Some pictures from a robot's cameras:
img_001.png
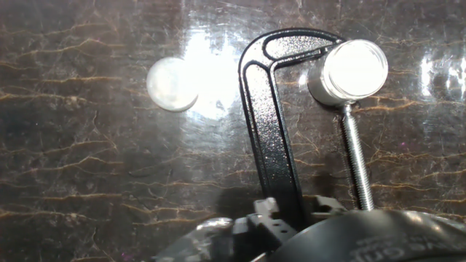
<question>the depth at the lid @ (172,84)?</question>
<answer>~40.2 centimeters</answer>
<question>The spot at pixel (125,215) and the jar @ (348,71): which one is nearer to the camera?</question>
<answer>The jar @ (348,71)</answer>
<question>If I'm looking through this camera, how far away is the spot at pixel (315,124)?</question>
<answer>~42.8 centimeters</answer>
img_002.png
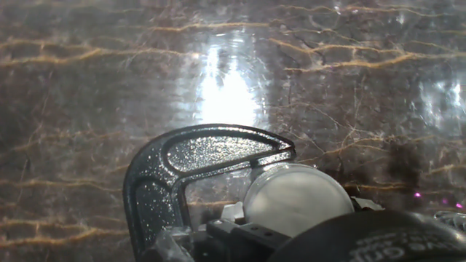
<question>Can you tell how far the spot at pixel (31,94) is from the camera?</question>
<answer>~27.4 centimeters</answer>
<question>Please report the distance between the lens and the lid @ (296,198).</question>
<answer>~20.6 centimeters</answer>
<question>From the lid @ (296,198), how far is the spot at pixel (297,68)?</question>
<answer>~11.7 centimeters</answer>
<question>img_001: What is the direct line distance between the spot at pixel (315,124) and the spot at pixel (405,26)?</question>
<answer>~17.2 centimeters</answer>
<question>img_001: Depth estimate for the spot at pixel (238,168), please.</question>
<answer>~42.5 centimeters</answer>
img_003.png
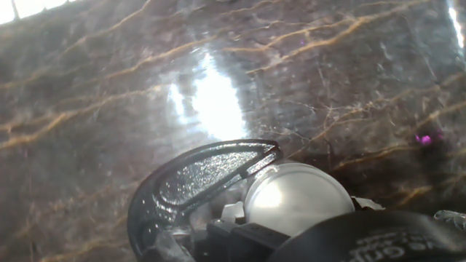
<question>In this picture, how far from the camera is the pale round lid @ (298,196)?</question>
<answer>~20.4 centimeters</answer>
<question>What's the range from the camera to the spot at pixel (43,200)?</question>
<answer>~27.5 centimeters</answer>
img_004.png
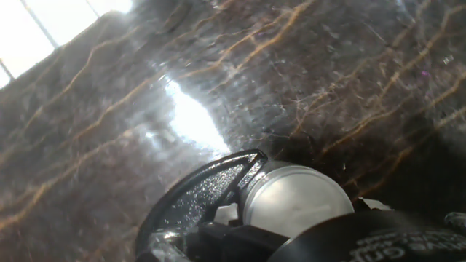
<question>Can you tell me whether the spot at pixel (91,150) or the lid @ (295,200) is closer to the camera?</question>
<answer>The lid @ (295,200)</answer>
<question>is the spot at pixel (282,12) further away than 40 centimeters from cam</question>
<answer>No</answer>
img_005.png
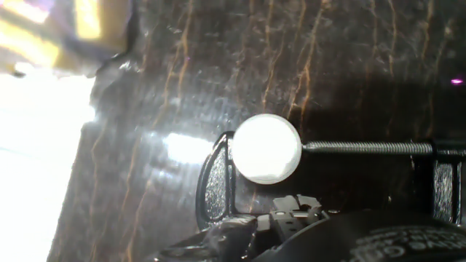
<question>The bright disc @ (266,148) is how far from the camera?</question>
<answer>~31.0 centimeters</answer>
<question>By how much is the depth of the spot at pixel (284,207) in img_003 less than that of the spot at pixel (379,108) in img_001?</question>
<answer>22.5 centimeters</answer>
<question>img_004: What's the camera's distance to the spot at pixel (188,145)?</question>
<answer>~27.3 centimeters</answer>
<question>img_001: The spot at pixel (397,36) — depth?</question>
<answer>~42.9 centimeters</answer>
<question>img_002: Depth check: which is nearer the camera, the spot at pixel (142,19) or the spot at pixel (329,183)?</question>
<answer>The spot at pixel (329,183)</answer>
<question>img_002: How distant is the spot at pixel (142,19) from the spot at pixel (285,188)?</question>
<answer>~18.2 centimeters</answer>
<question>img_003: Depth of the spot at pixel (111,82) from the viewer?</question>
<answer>~27.5 centimeters</answer>
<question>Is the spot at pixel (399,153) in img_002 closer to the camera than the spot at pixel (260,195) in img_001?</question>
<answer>Yes</answer>
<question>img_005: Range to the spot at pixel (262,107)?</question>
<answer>~38.5 centimeters</answer>
